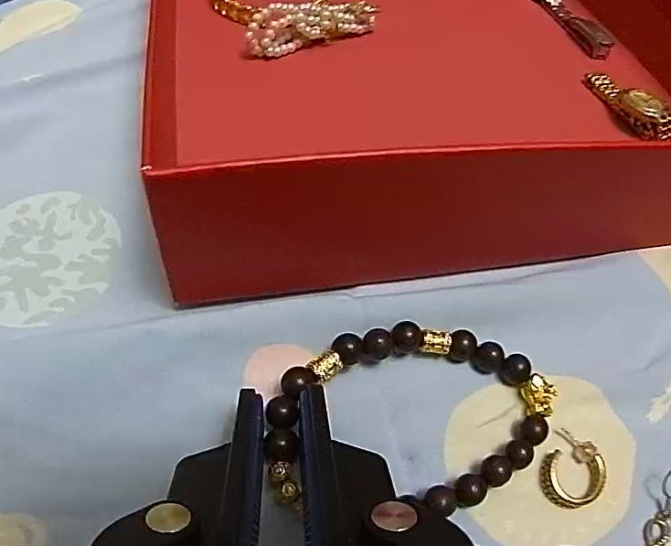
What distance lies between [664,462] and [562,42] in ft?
0.693

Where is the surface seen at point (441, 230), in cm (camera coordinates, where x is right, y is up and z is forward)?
(2.7, 1.1, 14.1)

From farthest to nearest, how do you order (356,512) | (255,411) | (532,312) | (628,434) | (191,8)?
1. (191,8)
2. (532,312)
3. (628,434)
4. (255,411)
5. (356,512)

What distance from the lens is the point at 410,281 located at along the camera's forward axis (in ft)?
0.517

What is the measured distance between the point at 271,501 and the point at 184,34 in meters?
0.198

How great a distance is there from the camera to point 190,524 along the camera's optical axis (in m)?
0.072

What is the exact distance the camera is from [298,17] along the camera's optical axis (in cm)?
21.7

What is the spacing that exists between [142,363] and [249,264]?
1.48 inches

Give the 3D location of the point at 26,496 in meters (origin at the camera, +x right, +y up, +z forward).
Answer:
(-0.072, -0.054, 0.113)

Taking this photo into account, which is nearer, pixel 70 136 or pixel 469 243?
pixel 469 243

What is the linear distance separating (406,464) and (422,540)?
0.188ft

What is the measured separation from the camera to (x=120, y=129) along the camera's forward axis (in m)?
0.189

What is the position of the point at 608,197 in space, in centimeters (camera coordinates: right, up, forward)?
(7.7, 2.1, 14.5)

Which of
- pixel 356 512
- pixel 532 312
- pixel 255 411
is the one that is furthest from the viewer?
pixel 532 312

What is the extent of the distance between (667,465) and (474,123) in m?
0.137

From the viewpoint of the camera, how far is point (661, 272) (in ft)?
0.553

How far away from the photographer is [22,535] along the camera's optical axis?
0.107m

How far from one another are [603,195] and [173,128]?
135mm

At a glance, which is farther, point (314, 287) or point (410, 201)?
point (314, 287)

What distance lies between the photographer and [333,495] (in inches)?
3.30

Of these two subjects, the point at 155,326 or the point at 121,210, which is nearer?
the point at 155,326

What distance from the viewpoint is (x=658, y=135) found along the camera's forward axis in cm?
20.5

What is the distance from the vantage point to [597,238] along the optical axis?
16.1 cm
